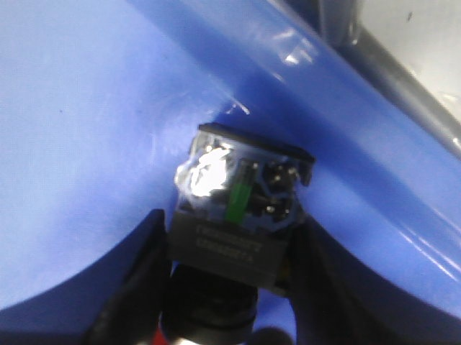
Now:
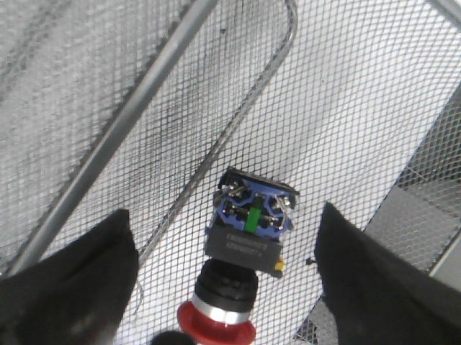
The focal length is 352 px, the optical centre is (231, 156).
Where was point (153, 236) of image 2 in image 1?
out of view
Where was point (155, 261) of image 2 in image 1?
out of view
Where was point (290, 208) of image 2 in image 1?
moved
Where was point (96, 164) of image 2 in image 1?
moved
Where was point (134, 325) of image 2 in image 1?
out of view
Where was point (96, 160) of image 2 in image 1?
moved
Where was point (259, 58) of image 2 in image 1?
out of view
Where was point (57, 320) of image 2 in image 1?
on the gripper
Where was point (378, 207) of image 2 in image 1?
out of view
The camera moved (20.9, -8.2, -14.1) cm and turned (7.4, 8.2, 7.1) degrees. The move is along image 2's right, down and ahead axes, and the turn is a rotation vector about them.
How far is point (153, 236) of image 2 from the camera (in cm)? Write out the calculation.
Same point in image 1: out of view, so can't triangulate
Estimated depth ≈ 27.0 cm
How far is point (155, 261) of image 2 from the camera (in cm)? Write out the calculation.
Same point in image 1: out of view, so can't triangulate
Estimated depth ≈ 27.0 cm
